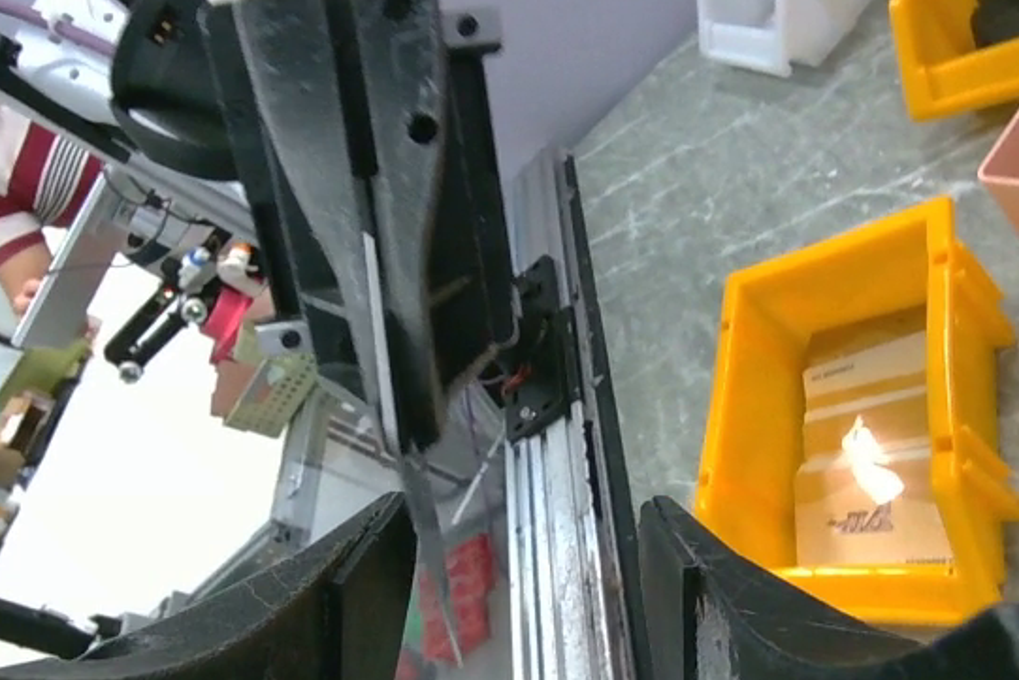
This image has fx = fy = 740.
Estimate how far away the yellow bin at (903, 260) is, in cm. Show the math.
Physical size ~ 12.7 cm
Edges: (709, 426), (995, 408)
Size in pixels = sqrt((995 - 709)**2 + (426 - 408)**2) = 287 px
Depth = focal length * physical size / size in pixels = 740 * 12.7 / 287 = 32.7 cm
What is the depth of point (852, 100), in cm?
51.2
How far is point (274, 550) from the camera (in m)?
0.932
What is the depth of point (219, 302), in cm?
148.1
